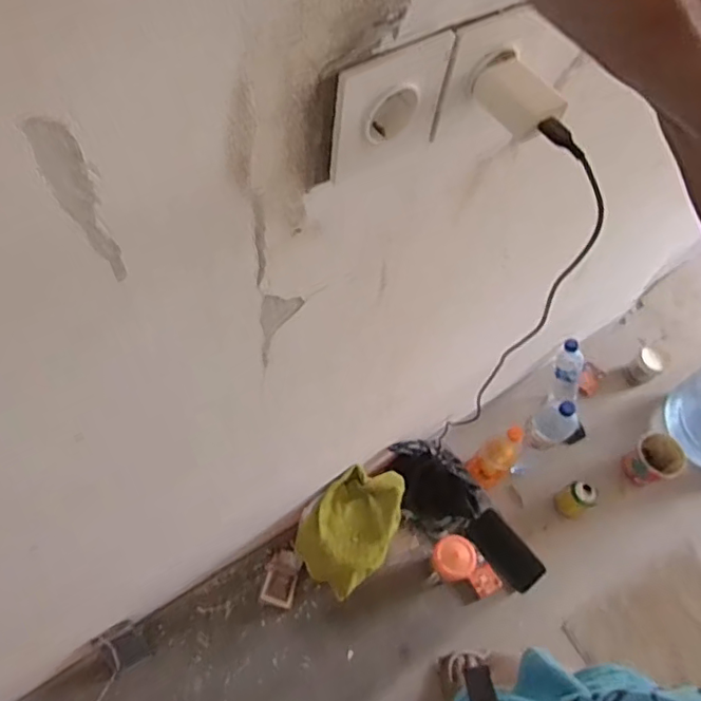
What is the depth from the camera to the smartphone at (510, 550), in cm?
123.2
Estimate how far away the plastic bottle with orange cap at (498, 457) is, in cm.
132.1
